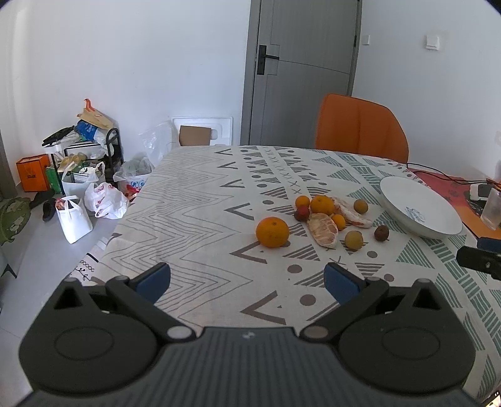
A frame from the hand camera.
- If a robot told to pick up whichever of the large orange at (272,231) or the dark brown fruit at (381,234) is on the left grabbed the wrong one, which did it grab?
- The dark brown fruit
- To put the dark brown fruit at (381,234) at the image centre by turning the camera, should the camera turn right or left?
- Right
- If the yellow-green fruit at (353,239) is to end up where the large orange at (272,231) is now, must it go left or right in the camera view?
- Left
